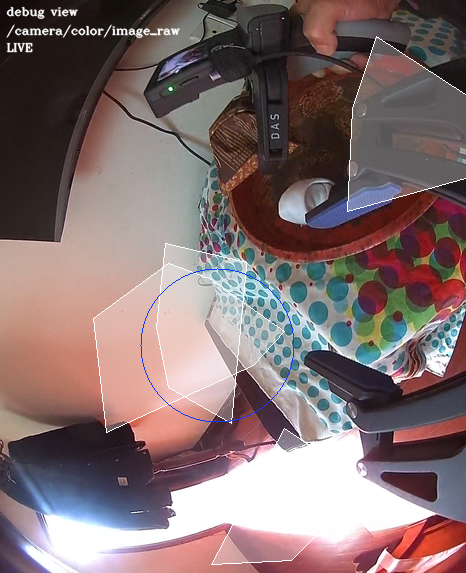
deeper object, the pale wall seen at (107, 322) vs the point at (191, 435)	point at (191, 435)
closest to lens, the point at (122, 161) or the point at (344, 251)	point at (344, 251)
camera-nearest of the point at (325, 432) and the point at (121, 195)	point at (325, 432)
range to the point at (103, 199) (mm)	375
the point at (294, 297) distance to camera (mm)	246
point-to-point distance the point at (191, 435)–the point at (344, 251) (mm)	1776
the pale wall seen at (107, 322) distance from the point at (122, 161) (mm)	443
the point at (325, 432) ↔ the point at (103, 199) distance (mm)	659
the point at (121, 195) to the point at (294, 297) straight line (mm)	421
